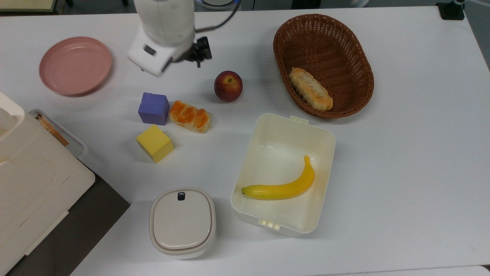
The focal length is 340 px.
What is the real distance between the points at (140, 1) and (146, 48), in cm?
11.9
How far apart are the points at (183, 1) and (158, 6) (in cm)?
3.6
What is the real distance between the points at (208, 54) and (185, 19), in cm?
21.4
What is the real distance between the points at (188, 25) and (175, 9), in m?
0.079
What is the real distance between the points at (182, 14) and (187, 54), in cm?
16.5
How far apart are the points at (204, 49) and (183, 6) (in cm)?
21.5
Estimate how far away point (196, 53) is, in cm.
74.3
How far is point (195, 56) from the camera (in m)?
0.721
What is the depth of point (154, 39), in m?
0.557
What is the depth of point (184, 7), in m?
0.480
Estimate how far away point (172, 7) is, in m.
0.462
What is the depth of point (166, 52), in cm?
57.1
